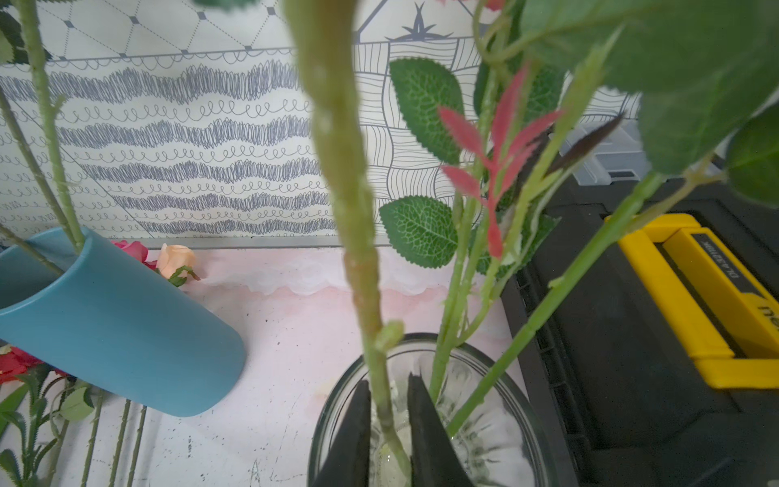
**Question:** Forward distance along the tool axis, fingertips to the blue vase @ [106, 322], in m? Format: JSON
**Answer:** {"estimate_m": 0.086}

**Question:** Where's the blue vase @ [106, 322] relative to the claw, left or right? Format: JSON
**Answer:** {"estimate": "left"}

